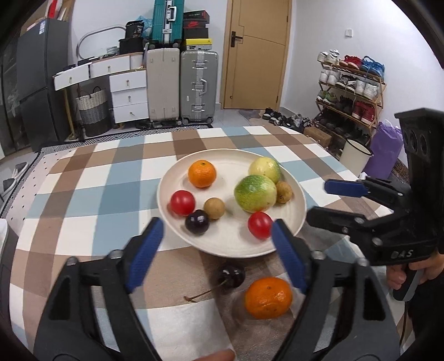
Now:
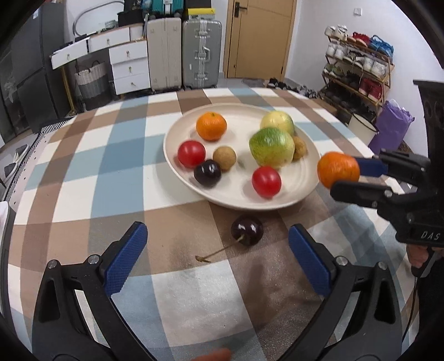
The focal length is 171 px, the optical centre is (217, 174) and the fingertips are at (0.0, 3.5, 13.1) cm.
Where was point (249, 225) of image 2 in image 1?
[233, 270]
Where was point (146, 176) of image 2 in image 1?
[141, 221]
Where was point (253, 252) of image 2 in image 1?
[236, 293]
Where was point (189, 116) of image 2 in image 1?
[182, 162]
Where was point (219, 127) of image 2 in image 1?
[209, 176]
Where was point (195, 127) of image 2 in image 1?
[187, 174]
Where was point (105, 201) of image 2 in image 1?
[105, 241]
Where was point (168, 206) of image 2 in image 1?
[161, 250]
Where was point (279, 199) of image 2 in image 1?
[263, 244]
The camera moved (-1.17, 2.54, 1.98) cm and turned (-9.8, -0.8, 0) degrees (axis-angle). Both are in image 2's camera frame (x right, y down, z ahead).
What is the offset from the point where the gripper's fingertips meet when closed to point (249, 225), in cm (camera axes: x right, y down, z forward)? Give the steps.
In image 1: (233, 270)
Lens distortion: large, but it mostly cancels out here
With the camera's turn undone = (233, 270) rotated by (9.8, 0.8, 0) degrees = (234, 235)
Shift in x = 234 - 249 = -15 px
Pixels from centre = 234 - 217 = 17 px
Depth = (focal length * move right - pixels from centre * move ahead) / shift = (171 * (-1.17) - 17 * 1.98) / (-15) = (-200.07 - 33.66) / (-15) = -233.73 / (-15) = 15.6 cm
Right of the camera ≈ 3.1 cm
Down from the camera ≈ 4.9 cm
Offset = (right, down, depth) - fingertips = (3.1, 4.9, 15.6) - (0.0, 3.5, 13.1) = (3.1, 1.4, 2.5) cm
Between the fingers? no
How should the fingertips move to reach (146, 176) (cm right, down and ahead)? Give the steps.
In image 1: (141, 221)
Lens distortion: too large to triangulate
Depth ≈ 21.1 cm
Right of the camera ≈ -9.3 cm
Down from the camera ≈ 0.2 cm
Offset = (right, down, depth) - fingertips = (-9.3, 0.2, 21.1) - (0.0, 3.5, 13.1) = (-9.3, -3.3, 8.0) cm
Between the fingers? no
